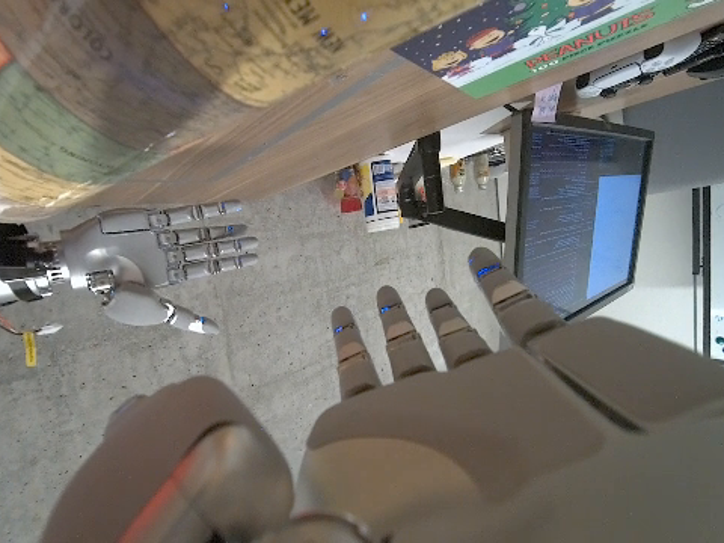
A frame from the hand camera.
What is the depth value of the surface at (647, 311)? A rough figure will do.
72 in
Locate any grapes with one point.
I'd need a view that shows the grapes, and this one doesn't.
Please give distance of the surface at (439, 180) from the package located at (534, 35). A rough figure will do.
18 in
